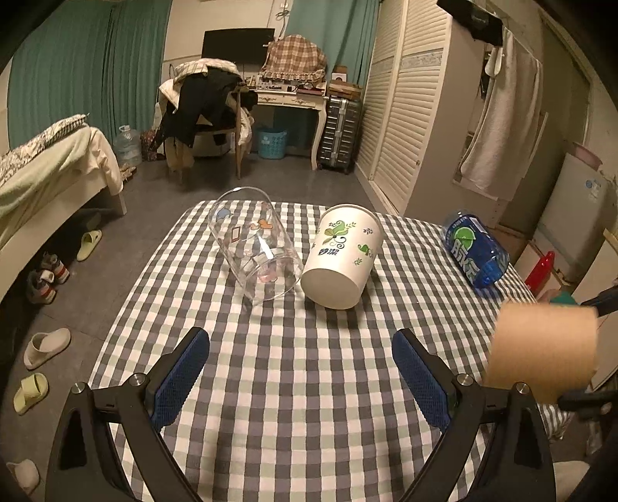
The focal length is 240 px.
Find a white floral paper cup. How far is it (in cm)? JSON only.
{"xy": [344, 257], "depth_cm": 18.5}
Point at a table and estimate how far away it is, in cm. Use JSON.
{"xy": [294, 406], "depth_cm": 14.1}
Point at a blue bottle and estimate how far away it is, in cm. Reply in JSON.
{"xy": [475, 251], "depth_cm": 24.5}
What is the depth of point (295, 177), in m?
1.865
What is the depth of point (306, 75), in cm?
166.5
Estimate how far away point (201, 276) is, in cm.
22.1
